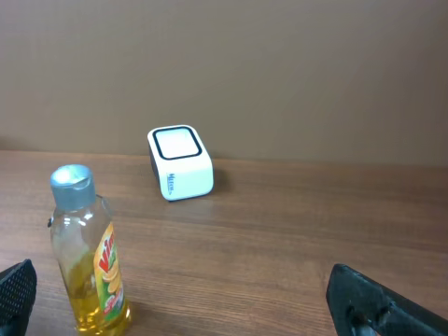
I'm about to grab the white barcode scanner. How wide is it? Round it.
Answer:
About 4 inches, judging by the image.
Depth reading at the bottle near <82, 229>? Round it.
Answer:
Depth: 9 inches.
